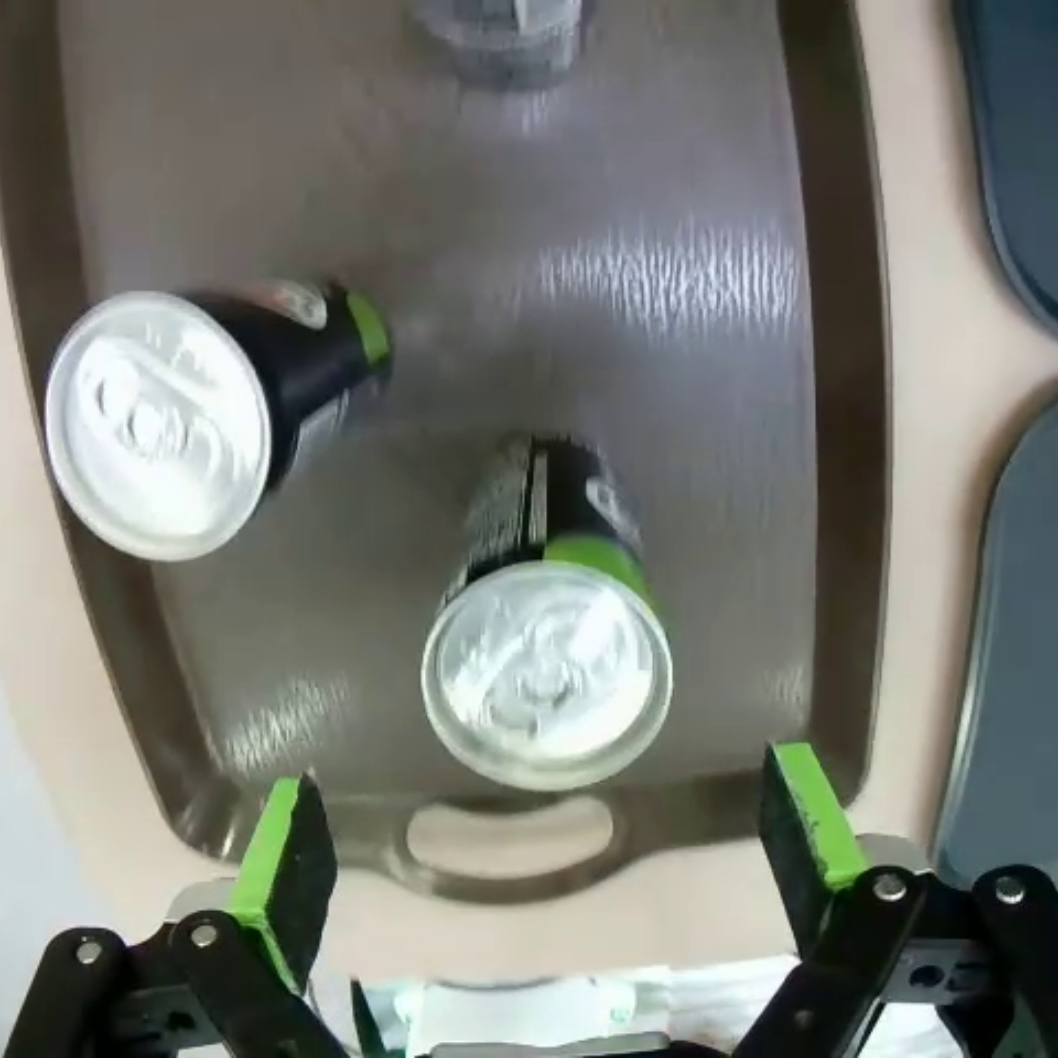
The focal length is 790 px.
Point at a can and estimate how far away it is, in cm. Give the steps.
Location: (549, 666)
Opposite edges: (452, 583), (668, 652)
Span in pixels = √((668 − 452)² + (652 − 583)²) = 227 px
Actual span ≈ 4.7 cm
Depth = focal length × actual span / span in pixels = 790 × 4.7 / 227 = 16.4 cm
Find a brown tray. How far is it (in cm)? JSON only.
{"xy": [627, 254], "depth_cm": 23.7}
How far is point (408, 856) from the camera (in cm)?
31.4
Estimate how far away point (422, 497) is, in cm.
27.1
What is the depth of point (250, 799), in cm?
32.5
